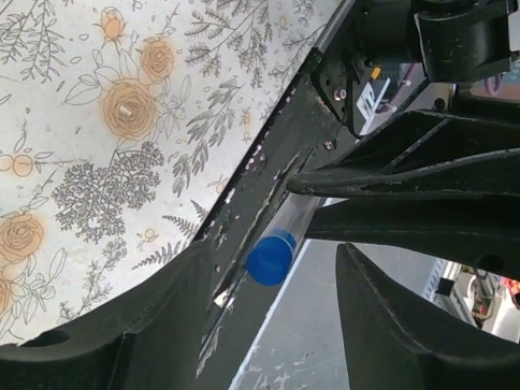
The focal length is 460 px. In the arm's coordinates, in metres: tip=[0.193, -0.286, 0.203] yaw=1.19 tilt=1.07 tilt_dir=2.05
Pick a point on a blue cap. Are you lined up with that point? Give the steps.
Blue cap: pixel (270, 259)
Where the gripper would land if lowered straight down: (28, 187)
Error right in the picture ~ -0.010 m, ignoring height (the point only appears right of the landing spot because of the viewpoint)
Error up in the picture ~ -0.002 m
Picture right, in the arm's axes = (cos(yaw), sin(yaw)) = (cos(1.19), sin(1.19)) = (0.372, 0.928)
Picture up, in the arm's axes = (-sin(yaw), cos(yaw)) = (-0.928, 0.372)
Move = error right * picture right + error up * picture up = -0.010 * (0.372, 0.928) + (-0.002) * (-0.928, 0.372) = (-0.002, -0.010) m
Goal = tip + move = (0.193, -0.286) + (-0.002, -0.010) = (0.191, -0.296) m
Distance to move = sqrt((-0.002)**2 + (-0.010)**2) = 0.010 m
Lined up (within 0.02 m)? 0.010 < 0.02, so yes
